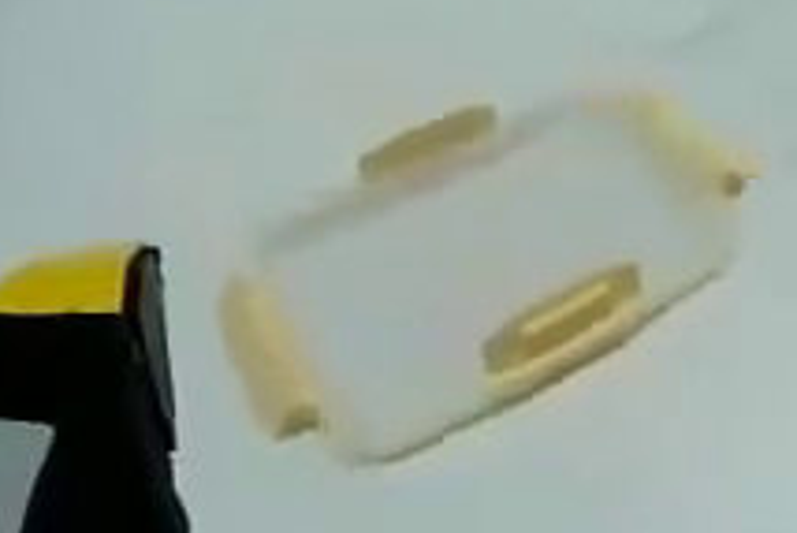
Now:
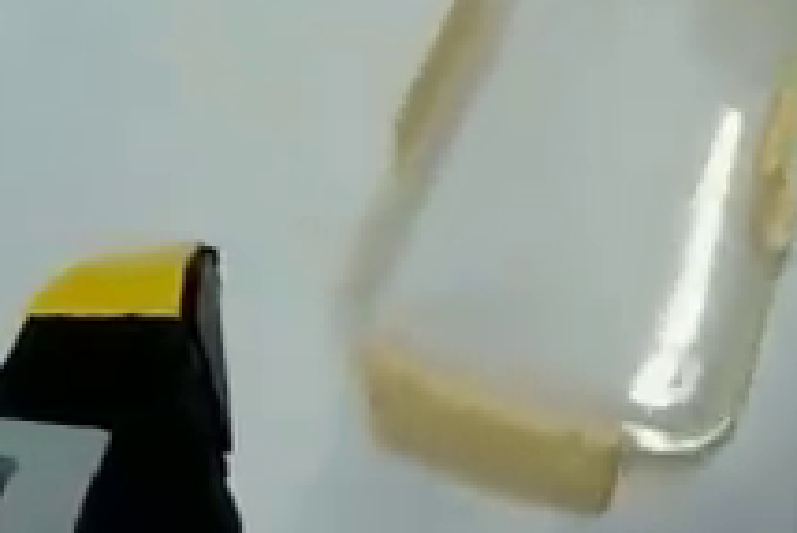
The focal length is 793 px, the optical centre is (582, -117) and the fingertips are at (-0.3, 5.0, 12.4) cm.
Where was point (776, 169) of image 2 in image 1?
[533, 336]
